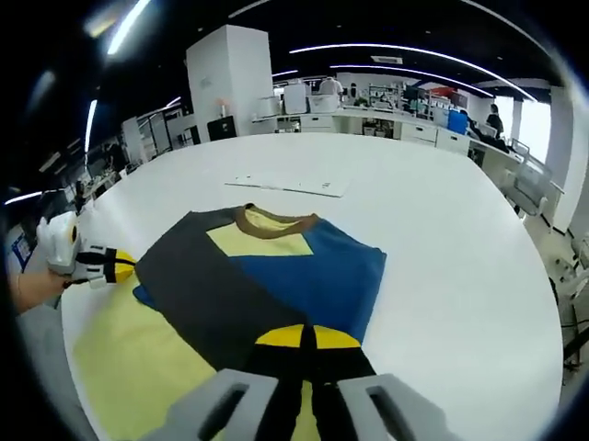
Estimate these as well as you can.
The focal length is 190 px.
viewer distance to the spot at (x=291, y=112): 2.015 meters.
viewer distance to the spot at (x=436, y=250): 0.220 meters.
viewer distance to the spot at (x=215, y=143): 1.028 meters.
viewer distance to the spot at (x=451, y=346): 0.122 meters.
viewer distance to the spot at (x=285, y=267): 0.220 meters.
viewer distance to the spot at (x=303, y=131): 2.068 meters.
